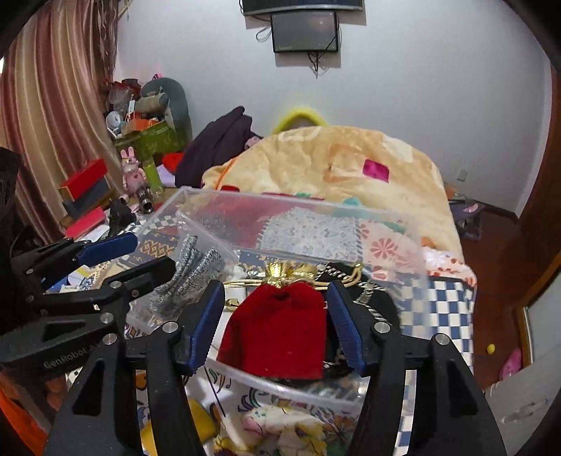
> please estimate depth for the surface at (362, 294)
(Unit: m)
About 0.158 m.
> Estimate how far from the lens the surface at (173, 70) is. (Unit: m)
1.223 m, roughly.
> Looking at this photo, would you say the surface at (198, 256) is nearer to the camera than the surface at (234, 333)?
no
